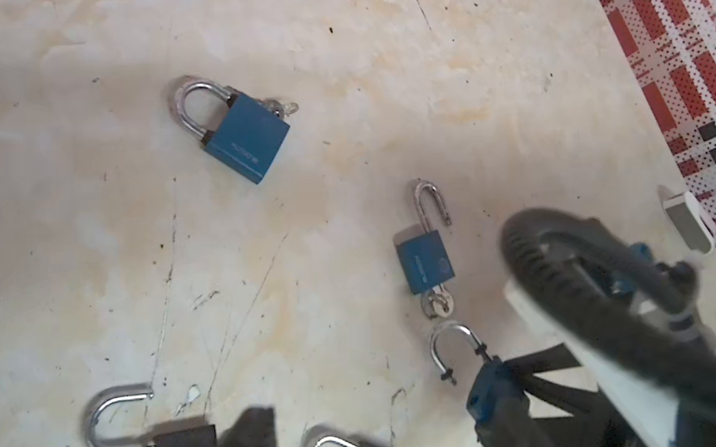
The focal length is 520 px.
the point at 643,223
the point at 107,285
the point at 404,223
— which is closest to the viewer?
the point at 107,285

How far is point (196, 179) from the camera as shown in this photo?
1.042ft

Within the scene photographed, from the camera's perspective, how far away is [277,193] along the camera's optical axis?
0.343 m

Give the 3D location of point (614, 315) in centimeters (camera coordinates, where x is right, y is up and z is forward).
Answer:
(5.0, -1.6, 10.3)

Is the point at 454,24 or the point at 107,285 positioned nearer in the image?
the point at 107,285

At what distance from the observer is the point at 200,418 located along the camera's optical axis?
28.8 cm

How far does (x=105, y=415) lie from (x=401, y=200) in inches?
8.70

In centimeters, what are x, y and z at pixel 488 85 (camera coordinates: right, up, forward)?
(12.7, 12.6, 48.5)

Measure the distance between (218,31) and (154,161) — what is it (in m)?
0.103

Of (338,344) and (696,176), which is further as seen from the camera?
(696,176)

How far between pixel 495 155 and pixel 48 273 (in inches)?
13.57

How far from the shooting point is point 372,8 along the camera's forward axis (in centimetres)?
43.5

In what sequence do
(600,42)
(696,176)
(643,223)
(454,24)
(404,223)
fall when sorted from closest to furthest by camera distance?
1. (404,223)
2. (454,24)
3. (643,223)
4. (600,42)
5. (696,176)

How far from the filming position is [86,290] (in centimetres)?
27.6

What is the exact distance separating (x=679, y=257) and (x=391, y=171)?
373 mm

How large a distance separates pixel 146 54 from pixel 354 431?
25.0cm

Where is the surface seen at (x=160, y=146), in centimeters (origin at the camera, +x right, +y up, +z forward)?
(-11.6, 4.4, 31.2)

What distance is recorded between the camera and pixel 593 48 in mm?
609

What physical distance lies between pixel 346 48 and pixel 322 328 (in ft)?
0.671

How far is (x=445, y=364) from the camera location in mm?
373

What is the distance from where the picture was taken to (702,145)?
26.09 inches

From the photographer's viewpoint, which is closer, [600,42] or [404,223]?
[404,223]

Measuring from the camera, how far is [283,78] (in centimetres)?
36.9
